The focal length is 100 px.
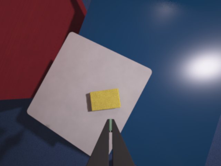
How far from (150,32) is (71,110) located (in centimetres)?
45.0

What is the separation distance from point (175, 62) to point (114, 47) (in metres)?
0.24

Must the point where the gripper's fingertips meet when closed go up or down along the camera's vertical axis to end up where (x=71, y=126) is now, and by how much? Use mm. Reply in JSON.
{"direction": "down", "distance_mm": 123}

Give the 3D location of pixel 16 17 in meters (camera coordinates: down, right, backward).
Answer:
(-0.300, -0.427, -0.477)

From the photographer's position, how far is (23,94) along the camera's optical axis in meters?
0.64

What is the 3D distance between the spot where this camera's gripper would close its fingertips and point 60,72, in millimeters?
384

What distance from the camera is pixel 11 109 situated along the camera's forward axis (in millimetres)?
1266

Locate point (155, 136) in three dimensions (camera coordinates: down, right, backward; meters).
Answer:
(0.195, 0.166, -0.382)

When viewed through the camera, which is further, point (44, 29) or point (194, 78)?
point (44, 29)

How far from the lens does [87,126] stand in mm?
416

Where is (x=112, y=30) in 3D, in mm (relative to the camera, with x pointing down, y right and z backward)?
(-221, 9, -440)

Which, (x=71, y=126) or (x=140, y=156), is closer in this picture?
(x=140, y=156)

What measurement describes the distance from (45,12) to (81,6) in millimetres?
384

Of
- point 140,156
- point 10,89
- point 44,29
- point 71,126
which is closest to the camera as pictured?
point 140,156

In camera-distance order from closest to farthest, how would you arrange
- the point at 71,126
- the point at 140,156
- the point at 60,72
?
the point at 140,156 < the point at 71,126 < the point at 60,72

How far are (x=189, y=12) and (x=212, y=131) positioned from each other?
442mm

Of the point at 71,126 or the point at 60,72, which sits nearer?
the point at 71,126

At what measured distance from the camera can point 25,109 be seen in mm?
1242

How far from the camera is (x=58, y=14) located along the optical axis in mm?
687

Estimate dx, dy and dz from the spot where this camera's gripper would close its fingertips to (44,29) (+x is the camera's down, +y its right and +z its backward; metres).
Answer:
(-0.370, -0.397, -0.475)

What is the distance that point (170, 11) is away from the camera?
0.42 metres

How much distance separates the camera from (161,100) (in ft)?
1.28

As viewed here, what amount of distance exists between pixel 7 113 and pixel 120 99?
1.58 meters

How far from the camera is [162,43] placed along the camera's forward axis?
16.10 inches

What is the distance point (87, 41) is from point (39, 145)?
4.414 ft

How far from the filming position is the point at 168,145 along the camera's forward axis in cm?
37.4

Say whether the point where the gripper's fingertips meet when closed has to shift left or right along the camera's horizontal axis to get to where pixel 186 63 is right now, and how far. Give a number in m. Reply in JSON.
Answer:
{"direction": "right", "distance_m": 0.284}
